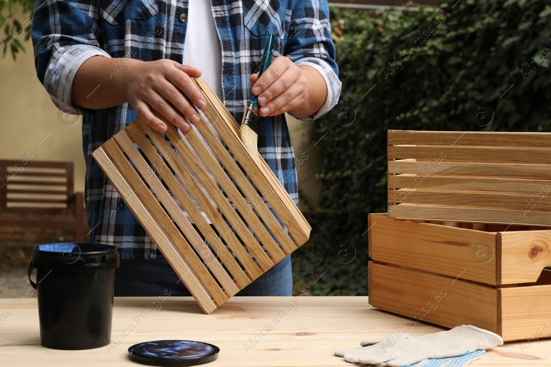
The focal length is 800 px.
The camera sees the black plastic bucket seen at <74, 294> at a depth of 1.1 meters.
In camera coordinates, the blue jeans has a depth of 1.4 meters.
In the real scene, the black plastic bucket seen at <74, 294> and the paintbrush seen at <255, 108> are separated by 0.4 meters, point to point.
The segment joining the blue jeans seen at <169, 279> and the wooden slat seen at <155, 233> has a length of 0.2 meters.
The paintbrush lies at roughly 1.3 meters from the camera.
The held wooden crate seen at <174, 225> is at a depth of 1.3 meters.
